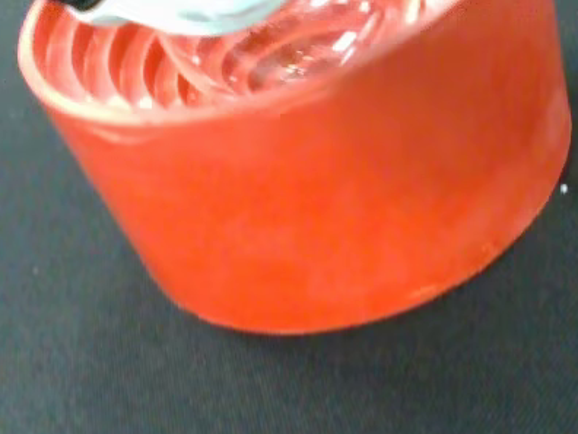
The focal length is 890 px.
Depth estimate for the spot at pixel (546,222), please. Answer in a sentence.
The estimated depth of the spot at pixel (546,222) from the camera is 16.0 centimetres.
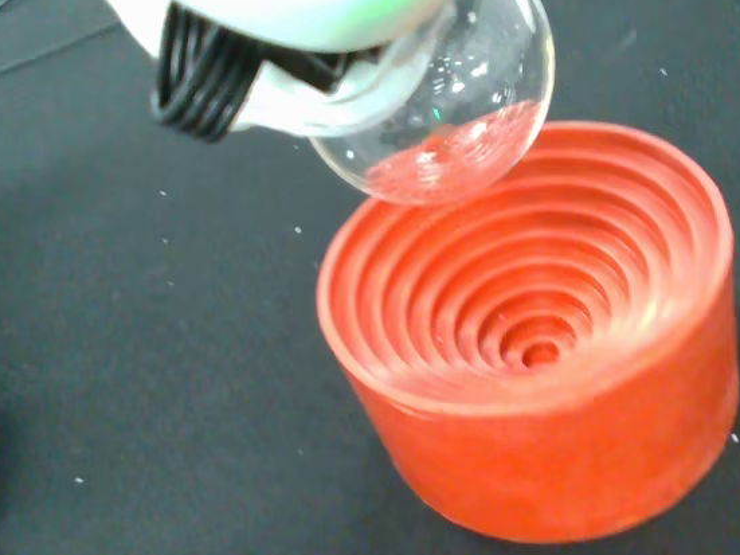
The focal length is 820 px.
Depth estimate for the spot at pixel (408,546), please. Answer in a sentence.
The estimated depth of the spot at pixel (408,546) from the camera is 20.1 centimetres.
